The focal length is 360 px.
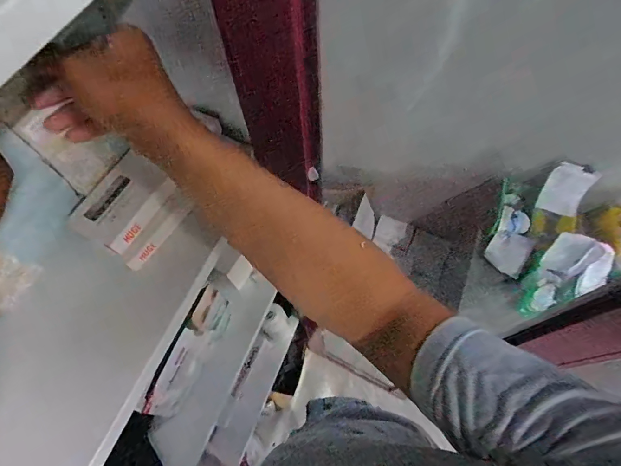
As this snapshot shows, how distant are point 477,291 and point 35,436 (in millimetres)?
1077

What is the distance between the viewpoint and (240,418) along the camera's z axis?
0.936 m

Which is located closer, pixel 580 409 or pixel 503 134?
pixel 580 409

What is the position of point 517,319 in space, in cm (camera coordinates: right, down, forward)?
(58.0, 24.3, 102.0)

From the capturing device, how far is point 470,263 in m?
1.088

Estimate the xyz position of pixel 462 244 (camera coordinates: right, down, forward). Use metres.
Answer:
(0.457, 0.035, 1.091)

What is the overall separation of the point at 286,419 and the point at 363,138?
3.853 ft

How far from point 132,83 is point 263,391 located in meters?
0.896

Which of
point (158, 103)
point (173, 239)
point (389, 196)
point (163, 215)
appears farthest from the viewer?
point (389, 196)

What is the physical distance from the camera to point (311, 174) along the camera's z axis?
358 mm

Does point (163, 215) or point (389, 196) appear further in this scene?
point (389, 196)

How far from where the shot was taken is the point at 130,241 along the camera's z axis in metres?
0.365

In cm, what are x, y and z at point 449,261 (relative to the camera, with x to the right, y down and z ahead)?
(45.1, 9.2, 117.6)

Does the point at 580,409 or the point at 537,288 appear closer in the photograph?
the point at 580,409

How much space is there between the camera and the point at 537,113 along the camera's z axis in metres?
0.886

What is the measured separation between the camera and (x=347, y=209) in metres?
1.443

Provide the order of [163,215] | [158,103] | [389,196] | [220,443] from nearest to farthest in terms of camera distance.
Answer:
[158,103], [163,215], [220,443], [389,196]

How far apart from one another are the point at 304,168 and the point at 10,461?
40.4 cm

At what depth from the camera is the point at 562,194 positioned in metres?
1.052

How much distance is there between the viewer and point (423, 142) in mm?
1276

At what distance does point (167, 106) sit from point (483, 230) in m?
0.953

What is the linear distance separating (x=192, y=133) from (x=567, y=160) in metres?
0.999

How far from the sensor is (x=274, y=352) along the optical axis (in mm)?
996
